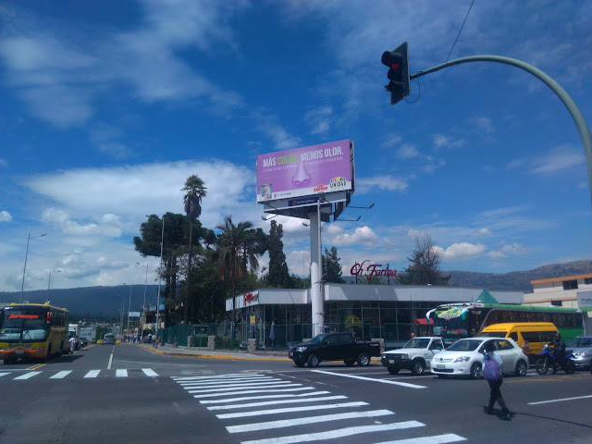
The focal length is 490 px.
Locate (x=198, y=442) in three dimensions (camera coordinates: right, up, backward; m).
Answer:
(-1.66, -3.76, -8.26)

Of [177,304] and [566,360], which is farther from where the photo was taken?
[177,304]

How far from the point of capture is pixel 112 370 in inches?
863

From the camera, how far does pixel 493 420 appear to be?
1023cm

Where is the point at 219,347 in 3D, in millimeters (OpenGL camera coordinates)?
(-6428, -10555, -40830)

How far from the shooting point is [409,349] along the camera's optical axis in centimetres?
2020

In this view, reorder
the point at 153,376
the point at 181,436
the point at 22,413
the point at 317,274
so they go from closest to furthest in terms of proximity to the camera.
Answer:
1. the point at 181,436
2. the point at 22,413
3. the point at 153,376
4. the point at 317,274

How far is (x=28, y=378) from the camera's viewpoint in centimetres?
1798

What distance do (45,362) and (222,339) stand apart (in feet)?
52.6

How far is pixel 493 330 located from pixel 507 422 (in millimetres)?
14103

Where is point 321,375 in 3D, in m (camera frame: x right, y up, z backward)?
(1.01, -6.08, -19.25)

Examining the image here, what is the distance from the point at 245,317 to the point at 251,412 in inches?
1373

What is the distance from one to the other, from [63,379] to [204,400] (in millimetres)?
7947

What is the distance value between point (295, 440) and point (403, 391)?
688 cm

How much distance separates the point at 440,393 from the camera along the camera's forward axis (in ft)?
45.8

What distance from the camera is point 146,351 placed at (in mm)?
46502

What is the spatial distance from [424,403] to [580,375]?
11925 mm

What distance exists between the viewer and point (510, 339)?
19.4m

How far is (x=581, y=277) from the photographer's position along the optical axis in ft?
205

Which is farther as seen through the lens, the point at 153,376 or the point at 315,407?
the point at 153,376

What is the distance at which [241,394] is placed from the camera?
45.0ft

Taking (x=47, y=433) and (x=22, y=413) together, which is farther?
(x=22, y=413)

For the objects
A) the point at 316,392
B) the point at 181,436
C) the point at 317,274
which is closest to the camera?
the point at 181,436
